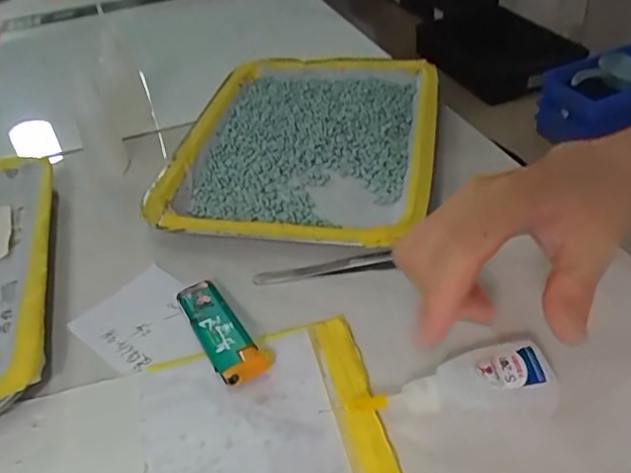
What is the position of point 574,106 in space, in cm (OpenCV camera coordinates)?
(87.6, -43.8, 197.4)

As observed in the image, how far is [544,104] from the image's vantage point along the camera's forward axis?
201.3cm

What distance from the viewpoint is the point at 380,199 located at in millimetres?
404

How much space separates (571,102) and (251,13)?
1485 mm

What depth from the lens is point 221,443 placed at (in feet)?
0.87

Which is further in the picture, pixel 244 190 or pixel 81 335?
pixel 244 190

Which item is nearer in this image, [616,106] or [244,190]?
[244,190]

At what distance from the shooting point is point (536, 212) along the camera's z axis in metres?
0.24

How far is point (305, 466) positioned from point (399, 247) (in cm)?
10.5

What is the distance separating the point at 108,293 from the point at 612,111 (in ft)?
6.61

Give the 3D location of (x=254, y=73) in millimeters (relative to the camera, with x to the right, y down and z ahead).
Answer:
(-59, -158, 566)

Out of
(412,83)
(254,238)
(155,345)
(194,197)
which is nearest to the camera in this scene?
(155,345)

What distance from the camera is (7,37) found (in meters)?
0.83

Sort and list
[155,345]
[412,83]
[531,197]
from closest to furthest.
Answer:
[531,197]
[155,345]
[412,83]

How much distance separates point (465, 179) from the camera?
1.329 feet

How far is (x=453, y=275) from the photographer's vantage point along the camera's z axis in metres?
0.23

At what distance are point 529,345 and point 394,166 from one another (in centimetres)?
18.9

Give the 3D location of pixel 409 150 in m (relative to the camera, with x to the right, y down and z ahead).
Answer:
(0.071, -0.065, 0.441)

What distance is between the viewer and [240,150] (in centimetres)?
46.0

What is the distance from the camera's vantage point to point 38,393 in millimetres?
300

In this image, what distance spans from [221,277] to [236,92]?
0.769ft

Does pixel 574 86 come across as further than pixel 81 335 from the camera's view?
Yes
